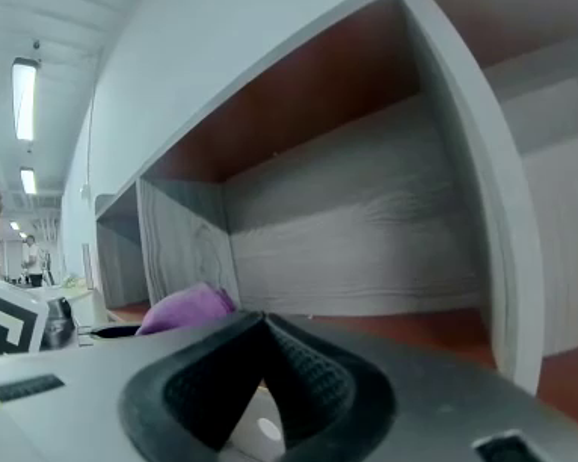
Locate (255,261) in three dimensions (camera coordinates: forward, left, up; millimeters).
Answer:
(324, 47, -45)

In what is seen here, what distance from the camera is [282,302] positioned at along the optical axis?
0.993 ft

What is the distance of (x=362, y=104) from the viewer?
0.193m

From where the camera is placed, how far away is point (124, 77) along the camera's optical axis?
685 mm

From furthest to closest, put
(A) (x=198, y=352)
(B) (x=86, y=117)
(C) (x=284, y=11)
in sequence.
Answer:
(B) (x=86, y=117) > (C) (x=284, y=11) > (A) (x=198, y=352)

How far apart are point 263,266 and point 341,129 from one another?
0.205 meters

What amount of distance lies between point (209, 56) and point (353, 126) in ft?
1.156

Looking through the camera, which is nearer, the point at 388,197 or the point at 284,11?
the point at 388,197

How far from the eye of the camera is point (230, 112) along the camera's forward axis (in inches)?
6.37

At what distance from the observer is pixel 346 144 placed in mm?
234

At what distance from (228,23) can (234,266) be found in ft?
1.494

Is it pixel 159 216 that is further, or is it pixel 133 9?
pixel 133 9

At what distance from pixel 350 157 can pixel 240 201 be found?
6.84 inches

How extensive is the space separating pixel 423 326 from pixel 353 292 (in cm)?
8.1

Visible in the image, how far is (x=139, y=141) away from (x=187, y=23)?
0.367m

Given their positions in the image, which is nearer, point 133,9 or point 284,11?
point 284,11

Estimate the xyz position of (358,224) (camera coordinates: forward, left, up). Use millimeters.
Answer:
(237, -73, 6)

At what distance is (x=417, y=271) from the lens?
0.683 ft

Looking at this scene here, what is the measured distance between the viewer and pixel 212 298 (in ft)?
0.718

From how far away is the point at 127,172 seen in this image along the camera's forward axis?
633mm

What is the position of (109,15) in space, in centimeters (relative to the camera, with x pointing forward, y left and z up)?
(94.1, 135.0, 161.8)

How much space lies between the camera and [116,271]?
44.3cm

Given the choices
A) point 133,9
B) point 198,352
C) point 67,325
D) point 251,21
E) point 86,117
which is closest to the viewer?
point 198,352
